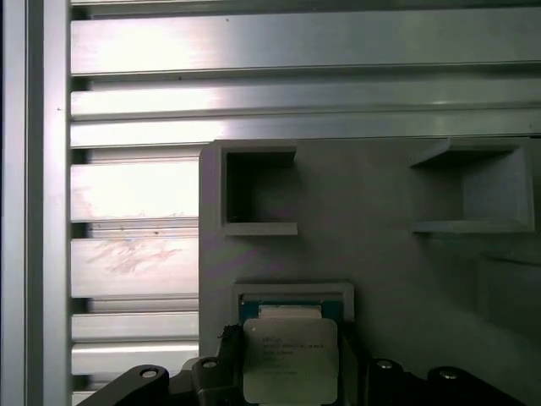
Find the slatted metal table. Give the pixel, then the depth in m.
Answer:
(127, 186), 0.180 m

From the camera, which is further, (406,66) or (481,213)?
(406,66)

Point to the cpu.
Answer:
(289, 350)

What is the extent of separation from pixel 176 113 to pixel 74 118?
0.06 m

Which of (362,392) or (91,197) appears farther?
(91,197)

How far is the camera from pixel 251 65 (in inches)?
7.16

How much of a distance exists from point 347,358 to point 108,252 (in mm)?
130

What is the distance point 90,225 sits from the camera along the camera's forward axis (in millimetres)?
181

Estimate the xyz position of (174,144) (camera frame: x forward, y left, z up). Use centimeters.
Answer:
(18.1, 5.1, 3.4)

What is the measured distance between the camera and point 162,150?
0.18 meters

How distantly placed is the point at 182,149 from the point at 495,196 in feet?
0.50

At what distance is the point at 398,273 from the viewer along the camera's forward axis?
0.17 metres

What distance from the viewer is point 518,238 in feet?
0.56

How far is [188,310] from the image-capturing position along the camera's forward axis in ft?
0.58

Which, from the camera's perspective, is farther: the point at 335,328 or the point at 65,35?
the point at 65,35

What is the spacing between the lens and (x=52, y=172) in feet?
0.59

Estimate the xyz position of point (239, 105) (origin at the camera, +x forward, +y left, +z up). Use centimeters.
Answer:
(18.2, 1.6, 5.5)

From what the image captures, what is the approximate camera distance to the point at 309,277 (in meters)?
0.17

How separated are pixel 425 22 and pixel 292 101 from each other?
8.6 centimetres
